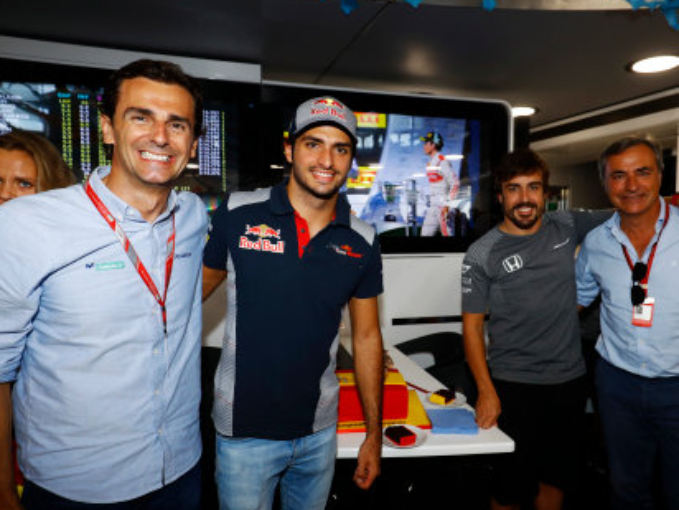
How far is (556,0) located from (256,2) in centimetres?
156

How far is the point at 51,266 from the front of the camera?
1.21 metres

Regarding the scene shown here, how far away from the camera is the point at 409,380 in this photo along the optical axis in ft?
7.64

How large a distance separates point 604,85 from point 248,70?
3143 millimetres

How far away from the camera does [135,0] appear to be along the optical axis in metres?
2.43

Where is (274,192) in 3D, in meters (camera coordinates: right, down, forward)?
(-0.22, -0.22, 1.64)

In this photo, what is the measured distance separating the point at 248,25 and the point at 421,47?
111 cm

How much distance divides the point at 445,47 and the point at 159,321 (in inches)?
102

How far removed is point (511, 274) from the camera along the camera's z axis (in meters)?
2.08

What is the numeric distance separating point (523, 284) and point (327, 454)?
1.13 meters

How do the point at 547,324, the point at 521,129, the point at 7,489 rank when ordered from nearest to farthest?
the point at 7,489
the point at 547,324
the point at 521,129

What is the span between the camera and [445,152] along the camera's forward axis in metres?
3.17

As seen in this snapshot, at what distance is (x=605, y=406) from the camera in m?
1.98

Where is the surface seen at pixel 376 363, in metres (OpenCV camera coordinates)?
(0.14, 0.40, 1.71)

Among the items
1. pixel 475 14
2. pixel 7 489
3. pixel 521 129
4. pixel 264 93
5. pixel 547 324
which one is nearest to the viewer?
pixel 7 489

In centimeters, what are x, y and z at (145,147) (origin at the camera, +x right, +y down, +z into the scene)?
(-51, -28, 129)

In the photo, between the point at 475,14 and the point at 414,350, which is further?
the point at 414,350

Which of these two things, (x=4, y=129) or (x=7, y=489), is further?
(x=4, y=129)

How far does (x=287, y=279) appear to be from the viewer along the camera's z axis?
1528mm

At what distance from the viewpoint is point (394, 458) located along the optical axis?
5.60 feet

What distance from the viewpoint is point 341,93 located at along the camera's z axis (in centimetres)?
302

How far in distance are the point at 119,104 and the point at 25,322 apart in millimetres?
607
